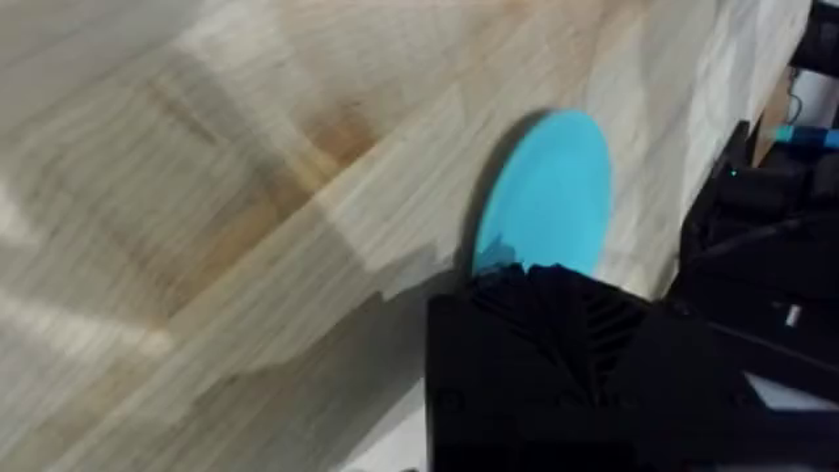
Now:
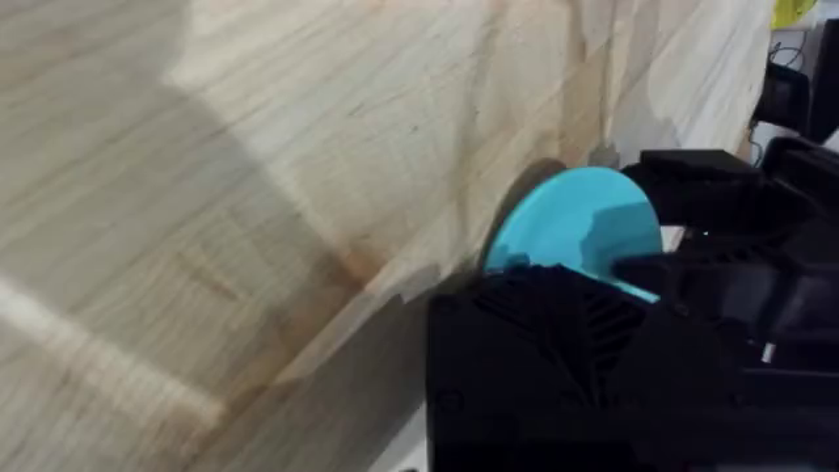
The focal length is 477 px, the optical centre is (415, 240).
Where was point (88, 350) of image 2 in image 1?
[57, 167]
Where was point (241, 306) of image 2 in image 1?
[222, 152]
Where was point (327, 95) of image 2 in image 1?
out of view
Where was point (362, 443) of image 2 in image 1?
[359, 326]
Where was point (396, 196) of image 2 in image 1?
[390, 64]
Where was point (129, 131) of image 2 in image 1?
out of view
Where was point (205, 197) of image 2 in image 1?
[176, 21]
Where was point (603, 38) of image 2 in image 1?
out of view
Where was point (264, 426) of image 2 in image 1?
[253, 287]
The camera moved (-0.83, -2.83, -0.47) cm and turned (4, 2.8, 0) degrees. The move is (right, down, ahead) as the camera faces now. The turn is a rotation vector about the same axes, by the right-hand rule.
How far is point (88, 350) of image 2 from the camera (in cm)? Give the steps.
Same point in image 1: (57, 167)
Lens distortion: small
Without the rotation = (57, 167) rotated by (-4, -2.8, 0) degrees = (22, 199)
Disparity in y = 199 - 350 = -151 px
Pixels from centre = 199 - 240 = -41 px
Depth = (focal length * move down - pixels from centre * move ahead) / disparity = (477 * (-2.83) - (-41) * (-0.47)) / (-151) = (-1349.91 - 19.27) / (-151) = -1369.18 / (-151) = 9.1 cm
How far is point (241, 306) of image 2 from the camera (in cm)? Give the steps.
Same point in image 1: (222, 152)
Lens distortion: small
Without the rotation = (222, 152) rotated by (-4, -2.8, 0) degrees = (197, 185)
Disparity in y = 185 - 306 = -121 px
Pixels from centre = 185 - 240 = -55 px
Depth = (focal length * move down - pixels from centre * move ahead) / disparity = (477 * (-2.83) - (-55) * (-0.47)) / (-121) = (-1349.91 - 25.85) / (-121) = -1375.76 / (-121) = 11.4 cm
